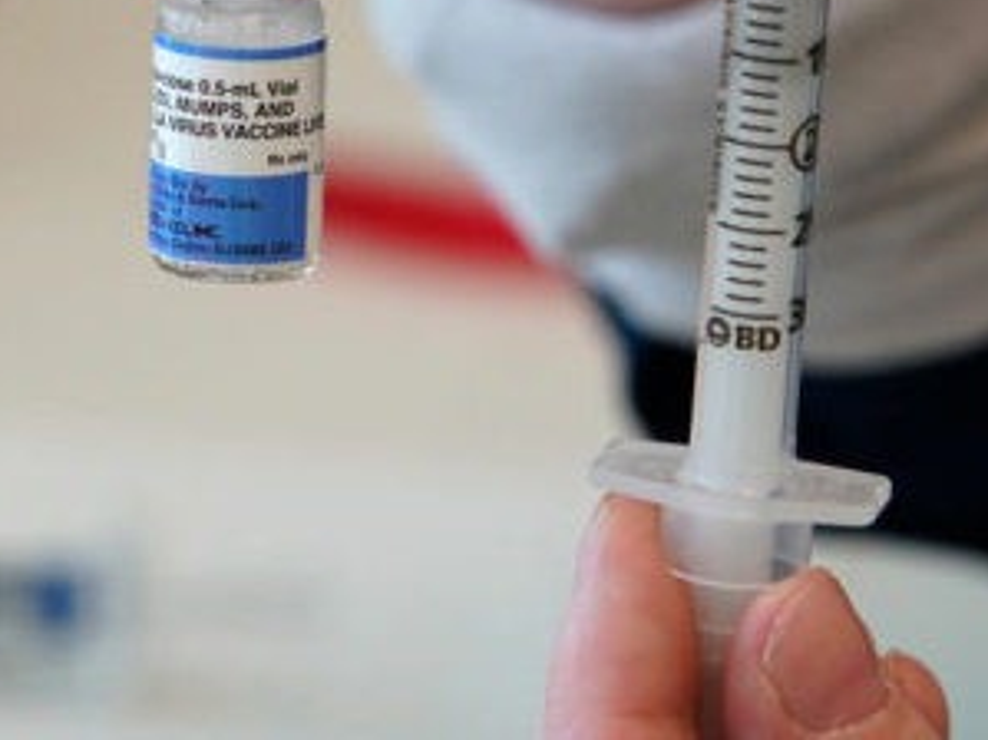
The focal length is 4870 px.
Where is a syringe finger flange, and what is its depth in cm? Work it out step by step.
Location: (741, 507)
Opposite edges: (589, 470), (887, 503)
Span in the image = √((887 − 589)² + (503 − 470)²) = 300 px
True span ≈ 2.9 cm
Depth = focal length × true span / span in the image = 4870 × 2.9 / 300 = 47.1 cm
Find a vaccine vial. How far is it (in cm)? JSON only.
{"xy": [239, 90], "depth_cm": 44.5}
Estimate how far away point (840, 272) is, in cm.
62.5
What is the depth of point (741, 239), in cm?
47.5
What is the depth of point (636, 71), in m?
0.58
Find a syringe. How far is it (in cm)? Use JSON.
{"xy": [771, 44], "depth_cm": 47.4}
